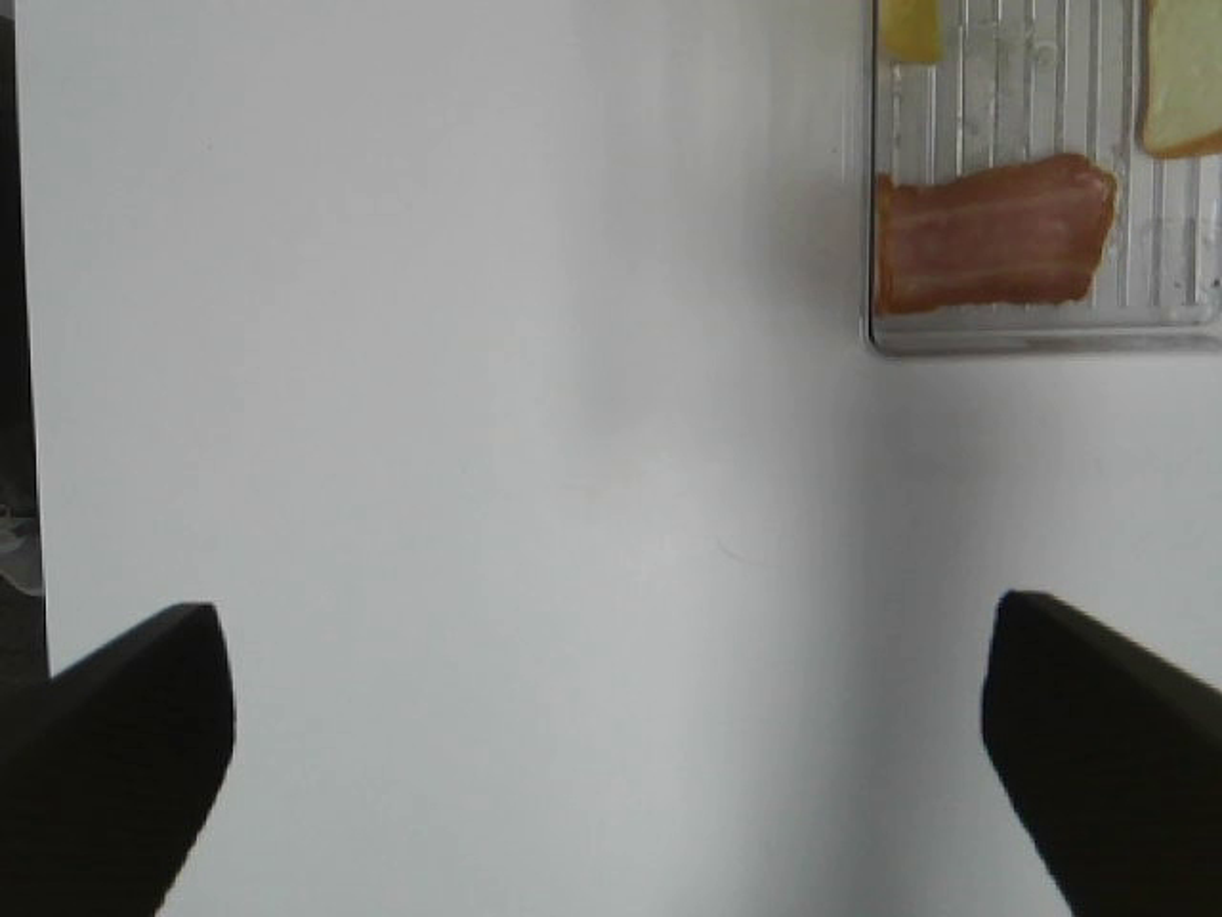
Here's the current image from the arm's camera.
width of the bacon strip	4.5 centimetres
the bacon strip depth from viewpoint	32.3 centimetres
